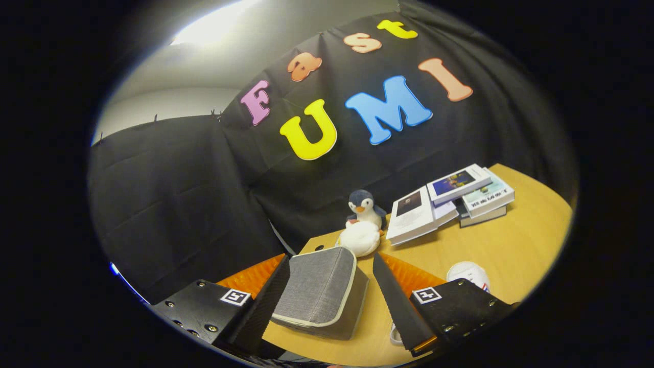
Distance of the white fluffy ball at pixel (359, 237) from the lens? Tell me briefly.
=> About 0.542 m.
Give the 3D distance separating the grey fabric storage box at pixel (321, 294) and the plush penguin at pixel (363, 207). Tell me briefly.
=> Roughly 0.431 m.
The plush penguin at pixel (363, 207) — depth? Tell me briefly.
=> Around 0.632 m.
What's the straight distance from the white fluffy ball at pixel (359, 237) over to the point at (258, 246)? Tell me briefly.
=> 0.765 m or so.
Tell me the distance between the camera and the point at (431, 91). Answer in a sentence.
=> That's 0.553 m.
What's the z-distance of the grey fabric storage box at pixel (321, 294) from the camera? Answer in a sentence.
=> It's 0.252 m away.
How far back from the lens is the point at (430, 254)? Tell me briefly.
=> Maybe 0.386 m.
